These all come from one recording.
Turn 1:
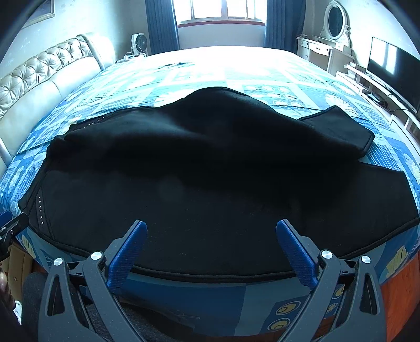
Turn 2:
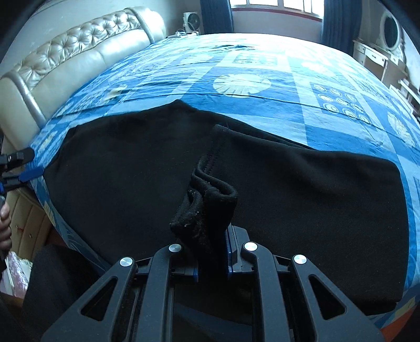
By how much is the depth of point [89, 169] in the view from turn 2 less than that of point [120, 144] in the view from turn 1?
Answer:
1.1 in.
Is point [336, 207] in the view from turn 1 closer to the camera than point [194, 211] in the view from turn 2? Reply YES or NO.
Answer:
NO.
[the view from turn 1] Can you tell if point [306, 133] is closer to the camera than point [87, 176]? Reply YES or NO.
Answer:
YES.
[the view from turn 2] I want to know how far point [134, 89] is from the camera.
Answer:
15.0 in.
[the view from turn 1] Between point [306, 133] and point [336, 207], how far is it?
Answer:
3.8 in.
